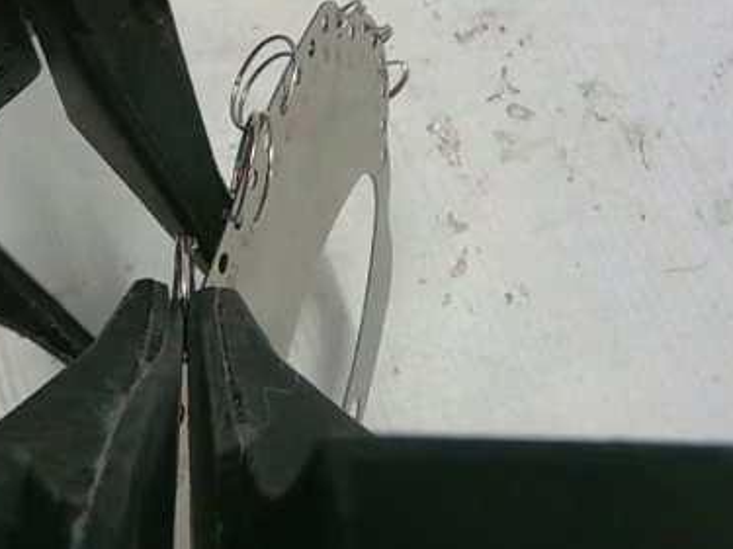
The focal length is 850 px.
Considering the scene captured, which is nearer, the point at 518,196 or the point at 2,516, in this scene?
the point at 2,516

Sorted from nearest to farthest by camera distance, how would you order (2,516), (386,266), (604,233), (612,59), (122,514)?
(2,516), (122,514), (386,266), (604,233), (612,59)

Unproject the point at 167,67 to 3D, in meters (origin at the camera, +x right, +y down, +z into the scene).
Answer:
(-0.036, -0.037, 0.148)

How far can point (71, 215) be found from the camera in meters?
0.303

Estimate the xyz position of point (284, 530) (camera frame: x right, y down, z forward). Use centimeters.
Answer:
(-0.4, 1.3, 4.5)

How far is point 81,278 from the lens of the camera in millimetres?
297

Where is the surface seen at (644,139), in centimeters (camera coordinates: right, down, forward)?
(10.6, -5.4, 35.4)

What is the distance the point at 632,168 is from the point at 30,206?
0.231m

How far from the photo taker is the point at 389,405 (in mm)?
306

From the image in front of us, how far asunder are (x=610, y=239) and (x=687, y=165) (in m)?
0.046

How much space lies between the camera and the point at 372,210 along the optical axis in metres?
0.323

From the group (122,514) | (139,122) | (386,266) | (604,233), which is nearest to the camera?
(122,514)

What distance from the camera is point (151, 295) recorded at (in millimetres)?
132

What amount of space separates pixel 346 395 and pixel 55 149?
0.466 feet

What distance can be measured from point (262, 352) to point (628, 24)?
1.012ft

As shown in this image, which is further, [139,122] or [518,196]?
[518,196]

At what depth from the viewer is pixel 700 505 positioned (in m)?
0.037

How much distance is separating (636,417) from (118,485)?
27.8cm

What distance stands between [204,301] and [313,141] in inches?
2.64

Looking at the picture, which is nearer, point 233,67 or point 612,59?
point 233,67

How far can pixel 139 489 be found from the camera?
0.251ft

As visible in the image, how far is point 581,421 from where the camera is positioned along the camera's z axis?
317 millimetres

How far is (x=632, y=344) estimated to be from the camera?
32.9 cm
